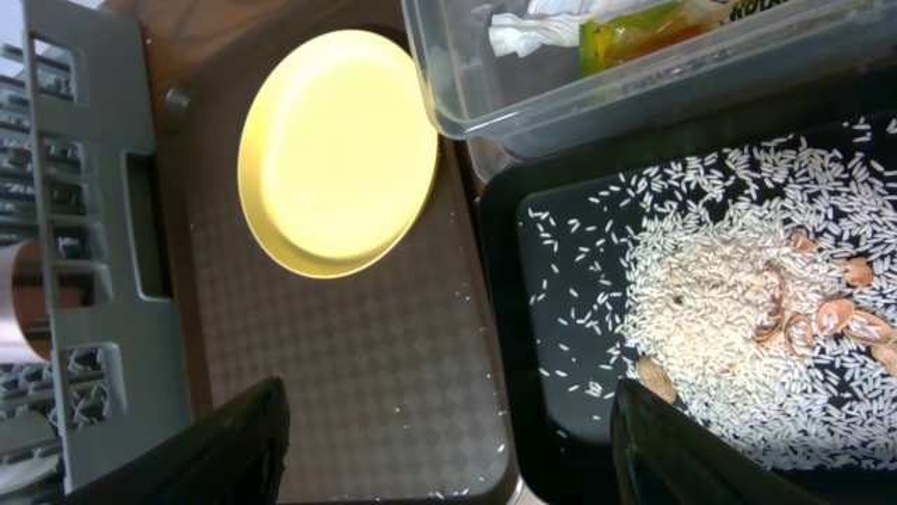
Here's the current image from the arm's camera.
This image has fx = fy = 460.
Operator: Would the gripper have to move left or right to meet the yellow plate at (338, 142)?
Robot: left
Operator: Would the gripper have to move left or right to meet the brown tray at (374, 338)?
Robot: left
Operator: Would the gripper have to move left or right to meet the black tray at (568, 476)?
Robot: right
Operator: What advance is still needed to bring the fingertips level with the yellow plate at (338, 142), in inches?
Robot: about 11.3 in
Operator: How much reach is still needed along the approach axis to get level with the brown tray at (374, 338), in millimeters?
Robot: about 207 mm
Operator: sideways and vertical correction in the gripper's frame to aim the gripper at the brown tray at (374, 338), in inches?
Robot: 2.1 in left, 5.0 in down
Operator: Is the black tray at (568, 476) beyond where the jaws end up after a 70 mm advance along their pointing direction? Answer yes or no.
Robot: yes
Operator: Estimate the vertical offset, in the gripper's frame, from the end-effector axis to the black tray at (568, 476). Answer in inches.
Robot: 6.4 in down
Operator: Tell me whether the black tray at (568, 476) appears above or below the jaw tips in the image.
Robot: below
